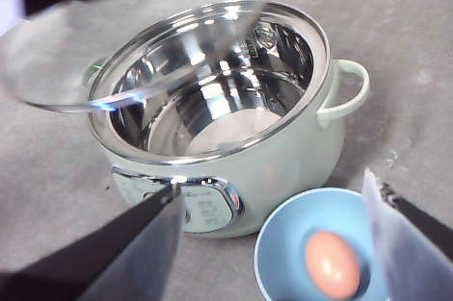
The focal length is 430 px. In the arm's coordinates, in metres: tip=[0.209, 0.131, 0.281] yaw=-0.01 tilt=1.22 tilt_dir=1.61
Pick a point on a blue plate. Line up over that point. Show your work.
Blue plate: at (284, 239)
Spot straight below the gripper: below the picture
Gap right in the picture ≈ -0.027 m
Gap up in the picture ≈ 0.130 m
Picture right, in the arm's axes = (cos(yaw), sin(yaw)) = (cos(-0.01), sin(-0.01)) = (1.000, -0.010)
Picture up, in the arm's axes = (-sin(yaw), cos(yaw)) = (0.010, 1.000)
Move = gap right × picture right + gap up × picture up = -0.027 × (1.000, -0.010) + 0.130 × (0.010, 1.000) = (-0.026, 0.130) m
New position = tip + move = (0.209, 0.131) + (-0.026, 0.130) = (0.183, 0.261) m
Distance to move = √((-0.026)² + 0.130²) = 0.133 m
Lined up before the move (within 0.02 m)? 0.133 ≥ 0.02, so no
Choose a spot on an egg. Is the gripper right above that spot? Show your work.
Egg: at (333, 264)
Spot straight below the gripper: below the picture
Gap right in the picture ≈ 0.013 m
Gap up in the picture ≈ 0.100 m
Picture right, in the arm's axes = (cos(yaw), sin(yaw)) = (cos(-0.01), sin(-0.01)) = (1.000, -0.010)
Picture up, in the arm's axes = (-sin(yaw), cos(yaw)) = (0.010, 1.000)
Move = gap right × picture right + gap up × picture up = 0.013 × (1.000, -0.010) + 0.100 × (0.010, 1.000) = (0.014, 0.100) m
New position = tip + move = (0.209, 0.131) + (0.014, 0.100) = (0.223, 0.231) m
Distance to move = √(0.014² + 0.100²) = 0.101 m
Lined up (within 0.02 m)? 0.101 ≥ 0.02, so no
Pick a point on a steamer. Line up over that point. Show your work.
Steamer: at (252, 158)
Spot straight below the gripper: below the picture
Gap right in the picture ≈ -0.042 m
Gap up in the picture ≈ 0.151 m
Picture right, in the arm's axes = (cos(yaw), sin(yaw)) = (cos(-0.01), sin(-0.01)) = (1.000, -0.010)
Picture up, in the arm's axes = (-sin(yaw), cos(yaw)) = (0.010, 1.000)
Move = gap right × picture right + gap up × picture up = -0.042 × (1.000, -0.010) + 0.151 × (0.010, 1.000) = (-0.040, 0.151) m
New position = tip + move = (0.209, 0.131) + (-0.040, 0.151) = (0.169, 0.282) m
Distance to move = √((-0.040)² + 0.151²) = 0.156 m
Lined up before the move (within 0.02 m)? 0.156 ≥ 0.02, so no
